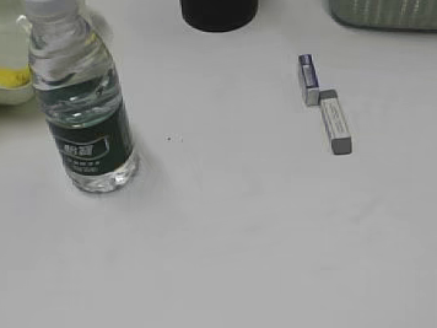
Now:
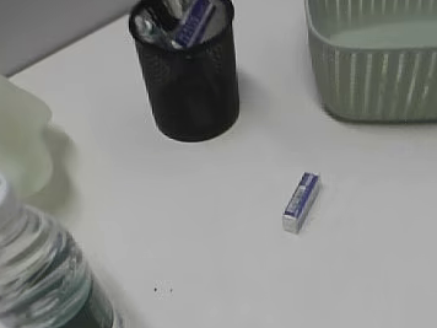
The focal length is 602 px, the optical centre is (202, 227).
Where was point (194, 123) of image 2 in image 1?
[217, 14]
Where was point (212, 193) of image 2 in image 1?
[226, 73]
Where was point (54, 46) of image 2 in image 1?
out of view
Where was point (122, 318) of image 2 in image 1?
[139, 156]
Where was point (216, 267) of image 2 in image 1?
[223, 127]
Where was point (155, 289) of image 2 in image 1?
[169, 139]
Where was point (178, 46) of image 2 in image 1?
out of view
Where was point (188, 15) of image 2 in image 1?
out of view
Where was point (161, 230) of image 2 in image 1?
[179, 96]
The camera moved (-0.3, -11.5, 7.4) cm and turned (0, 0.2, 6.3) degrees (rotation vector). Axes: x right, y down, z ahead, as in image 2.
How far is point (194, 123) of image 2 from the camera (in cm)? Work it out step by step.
Same point in image 1: (217, 14)
Lens distortion: small
With the camera's turn undone = (217, 14) rotated by (0, -0.2, -6.3) degrees = (191, 14)
Parallax in y = 14 − 123 = -109 px
Pixels from centre = 14 − 227 = -213 px
Depth = (focal length × move down − pixels from centre × move ahead) / parallax = (602 × (-11.5) − (-213) × 7.4) / (-109) = (-6923 − (-1576.2)) / (-109) = -5346.8 / (-109) = 49.1 cm
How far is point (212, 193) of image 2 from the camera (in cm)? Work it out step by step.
Same point in image 1: (226, 73)
Lens distortion: small
With the camera's turn undone = (226, 73) rotated by (0, -0.2, -6.3) degrees = (207, 71)
Parallax in y = 71 − 193 = -122 px
Pixels from centre = 71 − 227 = -156 px
Depth = (focal length × move down − pixels from centre × move ahead) / parallax = (602 × (-11.5) − (-156) × 7.4) / (-122) = (-6923 − (-1154.4)) / (-122) = -5768.6 / (-122) = 47.3 cm
